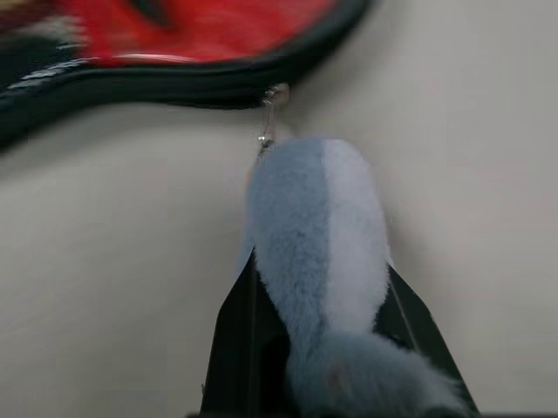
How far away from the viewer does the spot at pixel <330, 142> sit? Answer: The depth is 7.7 centimetres.
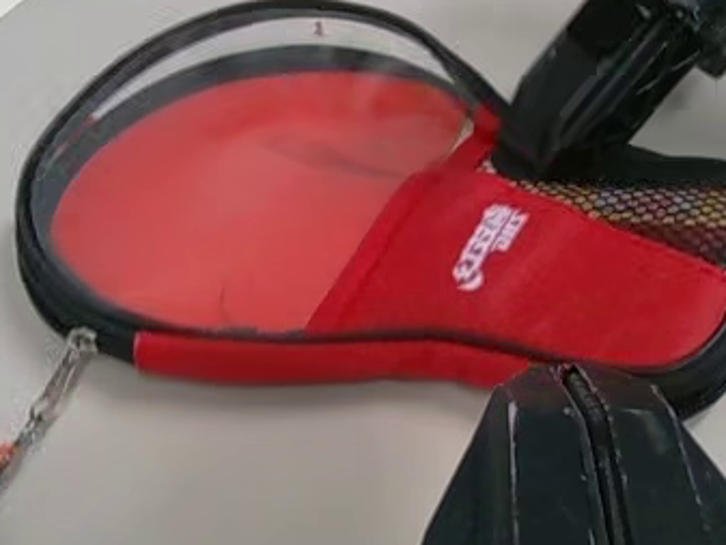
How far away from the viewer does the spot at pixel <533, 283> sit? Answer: The depth is 26.0 centimetres.
